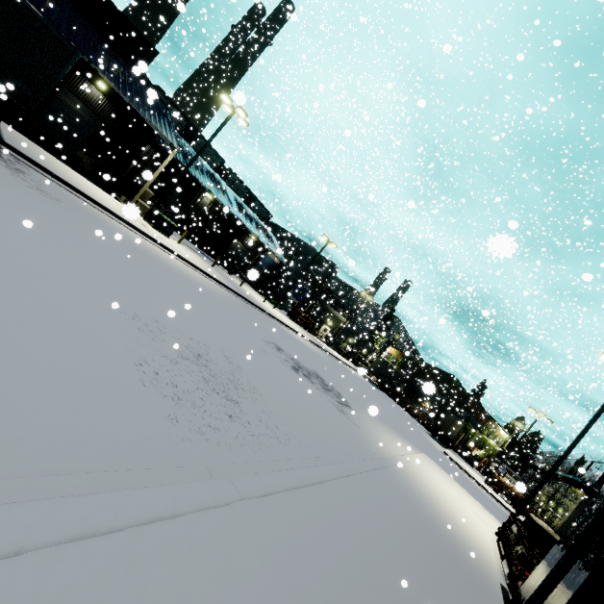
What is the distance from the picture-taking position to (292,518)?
4.34m

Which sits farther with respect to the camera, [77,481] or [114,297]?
[114,297]

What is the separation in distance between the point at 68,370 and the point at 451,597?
299 inches

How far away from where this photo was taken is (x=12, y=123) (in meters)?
21.0

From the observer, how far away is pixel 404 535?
6.65 m

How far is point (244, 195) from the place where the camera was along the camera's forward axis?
4546 cm

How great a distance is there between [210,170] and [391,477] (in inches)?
1454

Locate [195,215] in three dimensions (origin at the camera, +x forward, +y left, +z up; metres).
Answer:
(39.04, 13.53, 10.96)

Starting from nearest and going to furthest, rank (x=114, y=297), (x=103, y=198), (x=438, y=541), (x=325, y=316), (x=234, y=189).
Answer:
1. (x=114, y=297)
2. (x=438, y=541)
3. (x=103, y=198)
4. (x=234, y=189)
5. (x=325, y=316)

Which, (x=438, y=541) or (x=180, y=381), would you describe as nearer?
(x=180, y=381)

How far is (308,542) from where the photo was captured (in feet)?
13.6

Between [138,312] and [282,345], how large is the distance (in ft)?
38.6

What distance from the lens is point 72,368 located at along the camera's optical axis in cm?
421

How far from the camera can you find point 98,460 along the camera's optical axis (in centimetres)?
330

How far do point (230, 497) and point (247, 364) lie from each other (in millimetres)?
6485

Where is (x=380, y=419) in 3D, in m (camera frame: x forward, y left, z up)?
(21.26, -5.39, -8.11)

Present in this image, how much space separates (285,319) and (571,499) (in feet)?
123

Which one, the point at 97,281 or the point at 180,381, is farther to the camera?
the point at 97,281

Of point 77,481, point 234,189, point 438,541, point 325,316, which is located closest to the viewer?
point 77,481

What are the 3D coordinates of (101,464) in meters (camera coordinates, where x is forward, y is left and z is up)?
(3.29, 2.14, -1.73)

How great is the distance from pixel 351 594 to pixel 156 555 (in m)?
2.72

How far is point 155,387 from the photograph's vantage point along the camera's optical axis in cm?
523

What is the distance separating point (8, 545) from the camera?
77.2 inches
